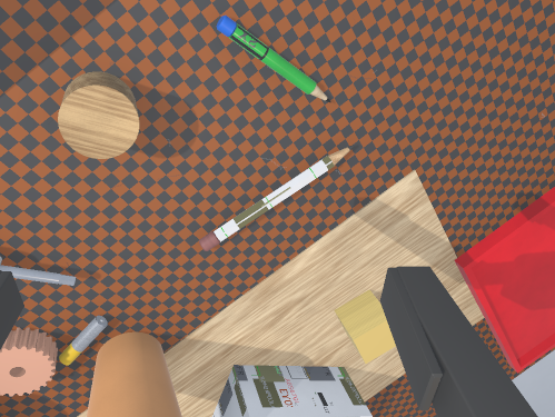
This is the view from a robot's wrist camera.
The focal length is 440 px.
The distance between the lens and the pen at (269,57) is 27 cm.
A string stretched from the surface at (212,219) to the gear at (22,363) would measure 16 cm.
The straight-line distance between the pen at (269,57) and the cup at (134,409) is 23 cm.
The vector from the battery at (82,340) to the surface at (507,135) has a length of 37 cm.
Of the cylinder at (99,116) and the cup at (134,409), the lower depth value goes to the cylinder.
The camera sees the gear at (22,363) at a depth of 30 cm.
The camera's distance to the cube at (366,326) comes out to 38 cm.
